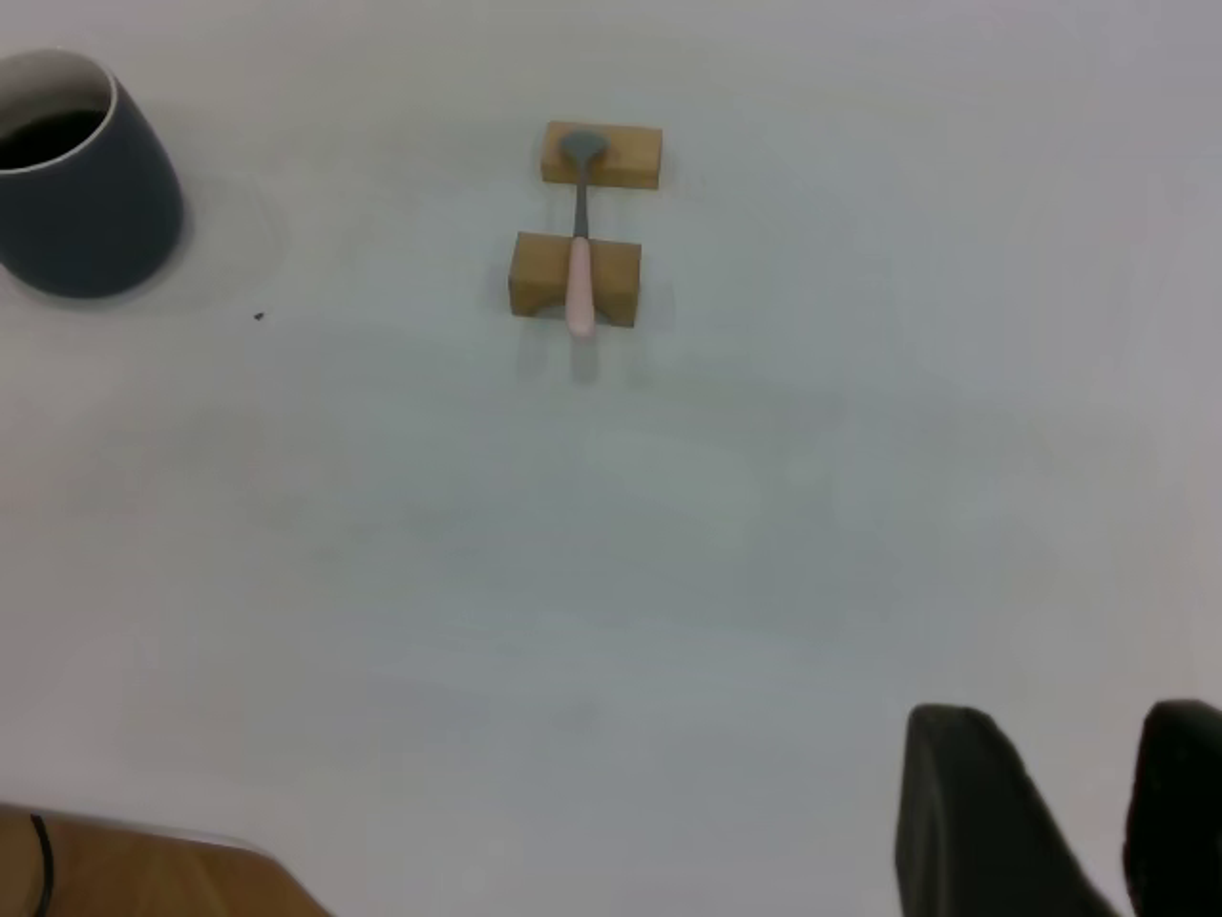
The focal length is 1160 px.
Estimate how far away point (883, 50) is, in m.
0.555
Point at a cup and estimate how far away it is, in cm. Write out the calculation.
Location: (86, 211)
Edge pixels: (93, 62), (93, 298)
Size in the image = 298 - 62 = 236 px
Physical size ≈ 9.2 cm
Depth = focal length · physical size / size in the image = 1160 · 9.2 / 236 = 45.2 cm
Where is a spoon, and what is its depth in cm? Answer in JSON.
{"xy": [579, 270], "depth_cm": 46.2}
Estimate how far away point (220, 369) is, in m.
0.467
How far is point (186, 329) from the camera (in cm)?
47.5
